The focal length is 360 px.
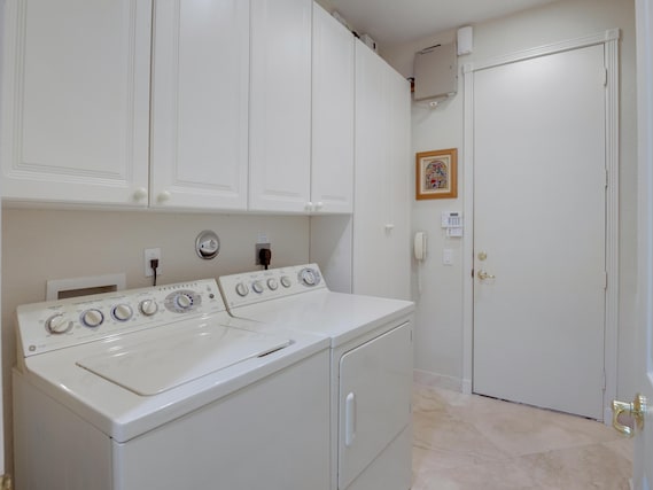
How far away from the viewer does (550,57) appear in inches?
93.5

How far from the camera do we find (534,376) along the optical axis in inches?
97.5

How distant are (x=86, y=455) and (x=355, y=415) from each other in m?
0.84

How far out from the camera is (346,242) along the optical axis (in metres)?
2.15

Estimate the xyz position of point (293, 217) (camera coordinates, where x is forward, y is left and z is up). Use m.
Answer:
(2.23, 0.20, 0.17)

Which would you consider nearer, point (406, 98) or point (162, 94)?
point (162, 94)

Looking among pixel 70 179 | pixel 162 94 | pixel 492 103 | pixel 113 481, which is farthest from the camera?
pixel 492 103

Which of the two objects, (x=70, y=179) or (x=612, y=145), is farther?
(x=612, y=145)

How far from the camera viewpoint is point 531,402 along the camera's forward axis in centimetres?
249

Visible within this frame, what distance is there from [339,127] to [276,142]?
531 mm

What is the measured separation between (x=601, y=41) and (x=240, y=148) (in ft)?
7.85

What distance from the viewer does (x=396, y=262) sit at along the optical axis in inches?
103

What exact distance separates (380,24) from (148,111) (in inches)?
85.9

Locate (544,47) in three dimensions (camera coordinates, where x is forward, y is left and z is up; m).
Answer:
(2.38, -1.47, 1.33)

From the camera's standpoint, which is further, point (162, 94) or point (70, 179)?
point (162, 94)

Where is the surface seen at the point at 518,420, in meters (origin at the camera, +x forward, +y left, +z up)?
(2.32, -1.26, -1.16)

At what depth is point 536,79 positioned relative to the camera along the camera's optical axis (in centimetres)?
242

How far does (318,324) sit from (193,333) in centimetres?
45

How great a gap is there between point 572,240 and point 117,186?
2563 millimetres

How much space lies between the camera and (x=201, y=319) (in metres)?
1.42

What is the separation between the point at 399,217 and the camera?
269 cm

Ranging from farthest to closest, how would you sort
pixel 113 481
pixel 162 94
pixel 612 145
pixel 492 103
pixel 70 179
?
pixel 492 103, pixel 612 145, pixel 162 94, pixel 70 179, pixel 113 481

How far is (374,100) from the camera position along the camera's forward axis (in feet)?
7.62
